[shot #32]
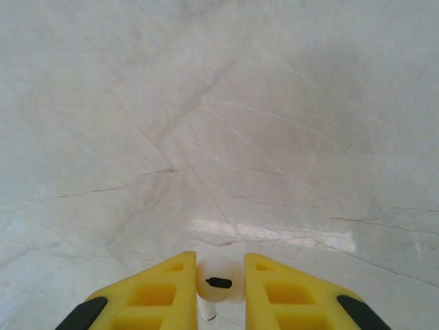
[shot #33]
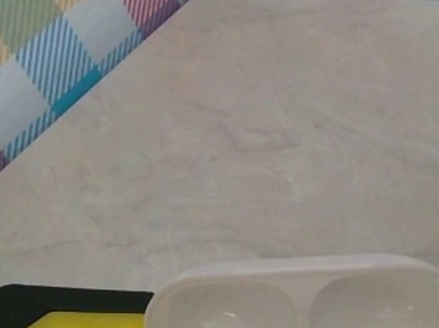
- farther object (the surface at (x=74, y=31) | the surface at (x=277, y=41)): surface at (x=74, y=31)
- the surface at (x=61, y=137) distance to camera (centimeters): 69.1
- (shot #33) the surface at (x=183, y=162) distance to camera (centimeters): 57.9
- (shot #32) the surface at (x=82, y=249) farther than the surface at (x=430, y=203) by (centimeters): 8.9
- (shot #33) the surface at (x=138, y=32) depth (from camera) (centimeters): 85.1
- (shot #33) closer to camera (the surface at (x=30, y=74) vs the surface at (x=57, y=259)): surface at (x=57, y=259)
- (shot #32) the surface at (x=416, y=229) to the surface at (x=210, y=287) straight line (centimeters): 9.9
